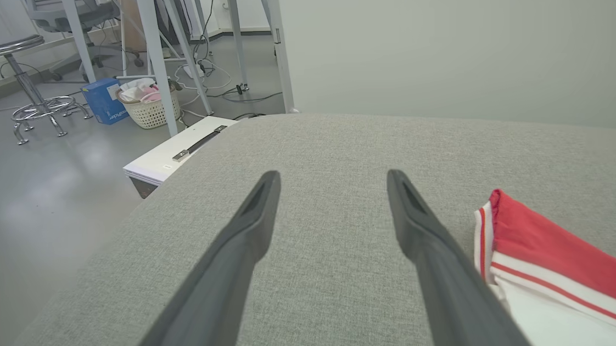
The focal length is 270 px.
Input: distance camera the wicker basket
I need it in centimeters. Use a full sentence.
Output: The wicker basket sits 129.6 cm from the camera.
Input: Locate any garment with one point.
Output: column 554, row 252
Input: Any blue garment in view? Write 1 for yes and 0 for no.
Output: 0
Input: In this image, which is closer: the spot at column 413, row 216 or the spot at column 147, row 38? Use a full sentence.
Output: Of the two, the spot at column 413, row 216 and the spot at column 147, row 38, the one nearest the camera is the spot at column 413, row 216.
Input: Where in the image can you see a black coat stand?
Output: I can't find the black coat stand in this picture.
